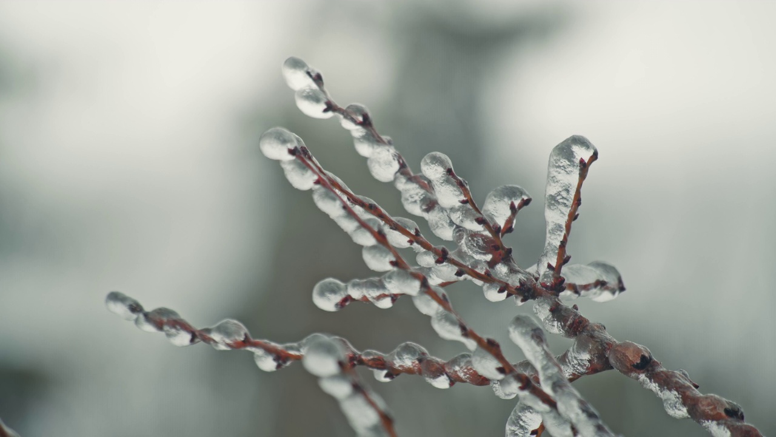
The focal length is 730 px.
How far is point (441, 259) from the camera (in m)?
0.15
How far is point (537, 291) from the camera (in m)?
0.15
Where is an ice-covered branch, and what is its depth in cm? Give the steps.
Position in the image: (295, 351)
Opposite edges: (105, 304), (487, 379)
Size in pixels = sqrt((487 - 105)^2 + (379 - 304)^2) = 389 px
Actual size: about 8.0 cm
Distance from the camera = focal length * actual size / size in pixels = 730 * 8.0 / 389 = 15.0 cm
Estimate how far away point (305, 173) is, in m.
0.14
